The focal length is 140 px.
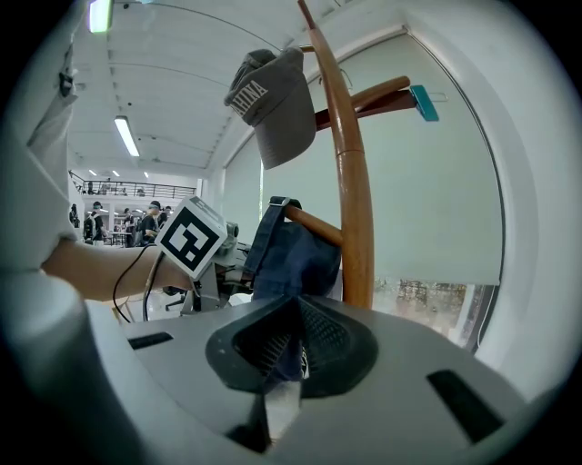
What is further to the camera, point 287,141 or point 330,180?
point 330,180

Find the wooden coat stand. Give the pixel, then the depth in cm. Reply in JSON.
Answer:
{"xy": [356, 209], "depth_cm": 12.1}

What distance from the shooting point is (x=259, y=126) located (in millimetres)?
180

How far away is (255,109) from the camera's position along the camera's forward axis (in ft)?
0.51

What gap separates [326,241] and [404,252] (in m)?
0.63

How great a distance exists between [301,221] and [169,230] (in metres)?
0.13

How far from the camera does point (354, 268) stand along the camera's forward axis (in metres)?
0.12

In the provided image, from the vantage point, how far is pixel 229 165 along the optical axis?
8.154ft

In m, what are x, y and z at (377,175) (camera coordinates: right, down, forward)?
(0.433, -0.274, 0.628)

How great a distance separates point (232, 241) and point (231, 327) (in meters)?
0.13

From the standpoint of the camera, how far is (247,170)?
5.814ft

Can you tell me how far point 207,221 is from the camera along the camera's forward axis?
116mm

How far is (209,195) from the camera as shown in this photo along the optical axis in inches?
124.32

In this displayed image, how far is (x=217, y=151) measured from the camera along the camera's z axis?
99.18 inches

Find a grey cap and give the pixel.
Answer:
(269, 100)

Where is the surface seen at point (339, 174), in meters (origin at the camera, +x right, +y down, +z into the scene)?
(0.046, -0.055, 0.133)

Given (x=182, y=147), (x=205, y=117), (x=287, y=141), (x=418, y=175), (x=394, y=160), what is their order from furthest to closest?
(x=182, y=147), (x=205, y=117), (x=394, y=160), (x=418, y=175), (x=287, y=141)

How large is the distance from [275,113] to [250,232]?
5.194ft

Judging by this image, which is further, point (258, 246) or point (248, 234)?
point (248, 234)
